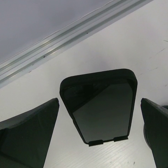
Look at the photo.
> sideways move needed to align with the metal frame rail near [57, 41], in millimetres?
For the metal frame rail near [57, 41]: 106mm to the left.
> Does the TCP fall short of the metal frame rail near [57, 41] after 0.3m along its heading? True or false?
false
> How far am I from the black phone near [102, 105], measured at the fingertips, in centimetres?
Estimated at 0.8cm.
